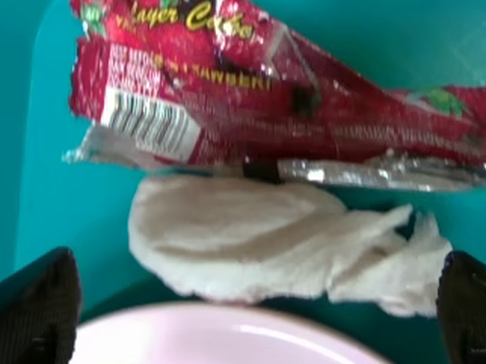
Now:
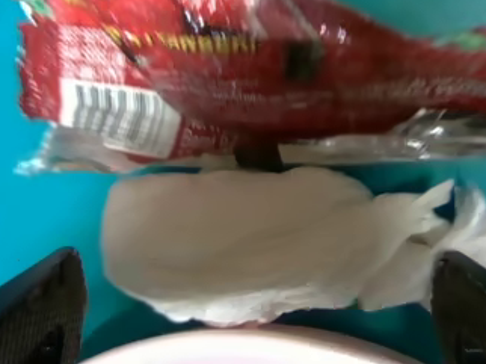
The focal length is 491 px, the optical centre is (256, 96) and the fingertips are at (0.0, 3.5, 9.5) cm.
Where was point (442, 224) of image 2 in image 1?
[400, 240]
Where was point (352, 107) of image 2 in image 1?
[338, 141]
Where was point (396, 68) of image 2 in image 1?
[373, 117]
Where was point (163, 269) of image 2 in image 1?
[177, 251]
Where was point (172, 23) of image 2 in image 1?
[206, 59]
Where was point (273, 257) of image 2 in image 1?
[266, 249]
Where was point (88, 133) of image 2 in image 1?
[122, 134]
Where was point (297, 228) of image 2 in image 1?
[285, 229]
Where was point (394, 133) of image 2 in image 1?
[369, 164]
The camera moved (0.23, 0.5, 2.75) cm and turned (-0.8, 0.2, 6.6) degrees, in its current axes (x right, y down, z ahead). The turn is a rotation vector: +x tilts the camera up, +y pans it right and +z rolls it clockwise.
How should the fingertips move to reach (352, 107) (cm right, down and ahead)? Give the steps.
Match in image 1: (338, 141)
Lens distortion: small
Corrected for the turn = (338, 141) rotated by (0.8, -0.2, -6.6) degrees = (340, 124)
Shift in y = 124 - 107 = 17 px
Pixels from centre = 124 - 96 = 28 px
Depth = (focal length * move down - pixels from centre * move ahead) / shift = (491 * 0.5 - 28 * 2.75) / 17 = (245.5 - 77) / 17 = 168.5 / 17 = 9.9 cm
Right of the camera = (x - centre x) * depth / focal length = (352 - 256) * 9.9 / 491 = 1.9 cm
Down from the camera = (y - centre y) * depth / focal length = (107 - 96) * 9.9 / 491 = 0.2 cm
Offset = (right, down, depth) - fingertips = (1.9, 0.2, 9.9) - (0.0, 3.5, 9.5) = (1.9, -3.3, 0.4) cm
Between the fingers? no
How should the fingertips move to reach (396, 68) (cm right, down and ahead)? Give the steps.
Match in image 1: (373, 117)
Lens distortion: small
Corrected for the turn = (373, 117) rotated by (0.8, -0.2, -6.6) degrees = (372, 97)
Shift in y = 97 - 68 = 29 px
Pixels from centre = 97 - 96 = 1 px
Depth = (focal length * move down - pixels from centre * move ahead) / shift = (491 * 0.5 - 1 * 2.75) / 29 = (245.5 - 2.75) / 29 = 242.75 / 29 = 8.4 cm
Right of the camera = (x - centre x) * depth / focal length = (396 - 256) * 8.4 / 491 = 2.4 cm
Down from the camera = (y - centre y) * depth / focal length = (68 - 96) * 8.4 / 491 = -0.5 cm
Offset = (right, down, depth) - fingertips = (2.4, -0.5, 8.4) - (0.0, 3.5, 9.5) = (2.4, -4.0, -1.1) cm
Between the fingers? no
